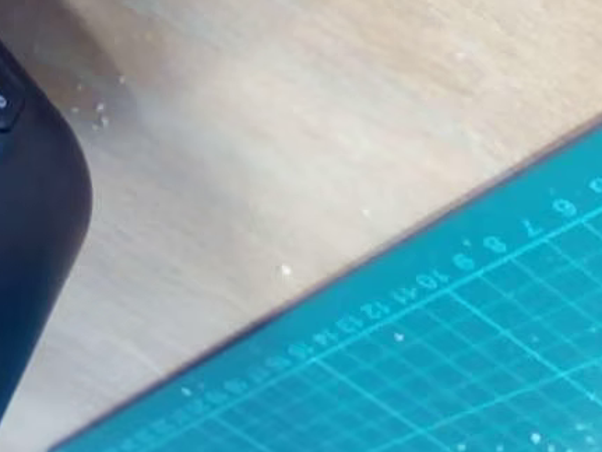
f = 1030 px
point-to-point distance the surface at column 303, row 251–the surface at column 324, row 172	4.3 cm.
spatial distance the surface at column 354, row 135 to the surface at column 249, row 388	15.8 cm.
camera range to the surface at column 71, row 205	30.8 cm.
the surface at column 558, row 420 distance to camera	41.8 cm.
camera depth of the surface at column 354, row 135	33.4 cm.
